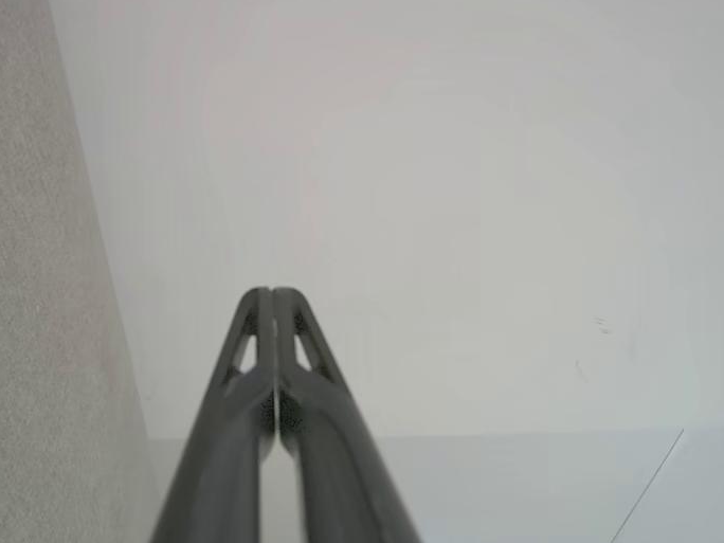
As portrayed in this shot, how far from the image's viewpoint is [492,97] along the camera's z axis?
550 mm

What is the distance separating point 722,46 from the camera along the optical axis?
1.726ft

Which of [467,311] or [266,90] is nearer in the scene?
[266,90]

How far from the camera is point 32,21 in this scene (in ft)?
0.911

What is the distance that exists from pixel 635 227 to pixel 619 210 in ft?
0.102

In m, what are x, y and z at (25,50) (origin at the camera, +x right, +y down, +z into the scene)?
(-0.194, -0.129, 0.268)

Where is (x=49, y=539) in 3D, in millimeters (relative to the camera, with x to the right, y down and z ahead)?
(-184, 160, 297)

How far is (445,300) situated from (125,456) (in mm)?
417

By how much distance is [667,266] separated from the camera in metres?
0.677

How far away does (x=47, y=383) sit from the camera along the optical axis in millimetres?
290

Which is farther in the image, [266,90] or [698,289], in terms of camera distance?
[698,289]

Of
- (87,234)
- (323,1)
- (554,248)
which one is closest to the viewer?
(87,234)

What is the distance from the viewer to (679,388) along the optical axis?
2.664 feet

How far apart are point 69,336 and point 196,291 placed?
1.156 feet

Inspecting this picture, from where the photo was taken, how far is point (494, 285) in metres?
0.687

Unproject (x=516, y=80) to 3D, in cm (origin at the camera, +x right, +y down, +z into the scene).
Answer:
(15.4, -19.3, 54.0)

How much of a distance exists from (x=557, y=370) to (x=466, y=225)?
27.6 centimetres

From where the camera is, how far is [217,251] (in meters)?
0.643

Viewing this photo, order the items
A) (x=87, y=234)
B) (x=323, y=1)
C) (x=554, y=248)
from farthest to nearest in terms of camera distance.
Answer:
(x=554, y=248) → (x=323, y=1) → (x=87, y=234)

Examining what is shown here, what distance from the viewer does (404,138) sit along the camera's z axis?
57.2 cm

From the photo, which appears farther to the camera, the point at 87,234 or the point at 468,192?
the point at 468,192

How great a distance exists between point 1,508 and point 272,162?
41.9 centimetres

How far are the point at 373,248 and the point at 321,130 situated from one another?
161 millimetres
